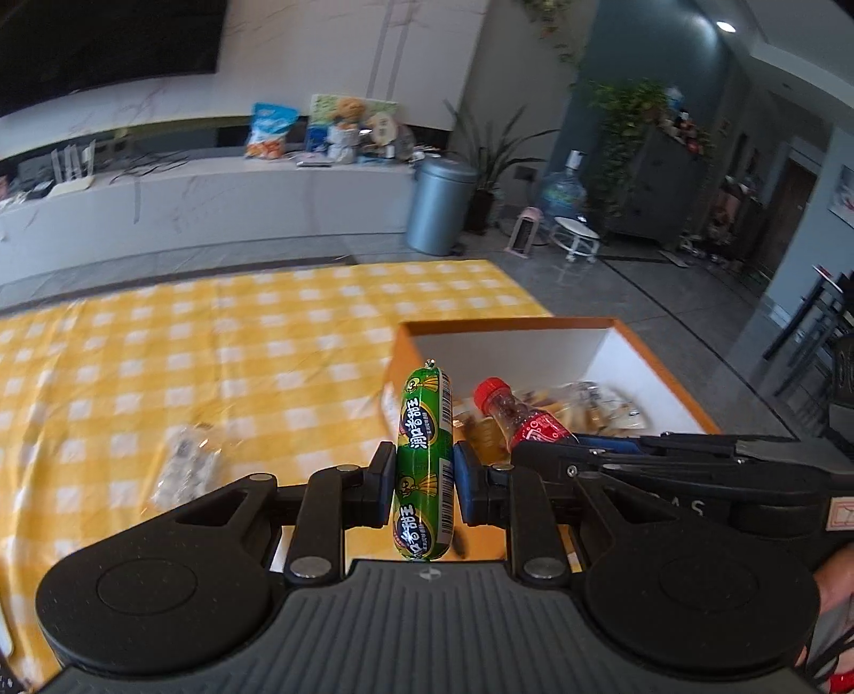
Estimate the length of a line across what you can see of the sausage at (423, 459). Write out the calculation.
Real size ≈ 2.0 cm
Edge pixels: (396, 459), (452, 460)
Size in the image = √((452 − 396)² + (460 − 459)²) = 56 px
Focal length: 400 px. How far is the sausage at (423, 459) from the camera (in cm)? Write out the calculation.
Distance = focal length × real size / size in the image = 400 × 2.0 / 56 = 14.3 cm
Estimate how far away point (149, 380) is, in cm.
35.8
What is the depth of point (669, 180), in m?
2.405
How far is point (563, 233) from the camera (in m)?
2.112
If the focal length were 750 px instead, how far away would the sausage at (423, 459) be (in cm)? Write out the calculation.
Distance = focal length × real size / size in the image = 750 × 2.0 / 56 = 26.8 cm
